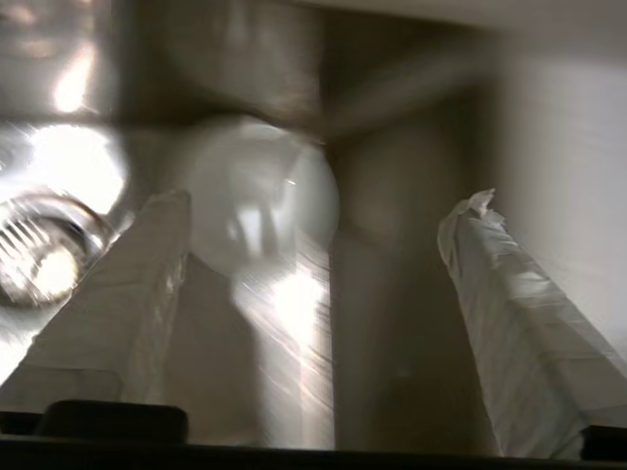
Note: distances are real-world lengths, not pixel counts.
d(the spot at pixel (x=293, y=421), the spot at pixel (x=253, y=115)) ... 28.8cm
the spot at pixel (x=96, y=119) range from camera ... 31.5cm
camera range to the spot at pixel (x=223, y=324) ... 38.3cm
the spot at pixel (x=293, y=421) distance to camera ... 40.6cm
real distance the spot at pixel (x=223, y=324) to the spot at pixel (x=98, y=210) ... 14.9cm
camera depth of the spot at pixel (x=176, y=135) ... 34.3cm
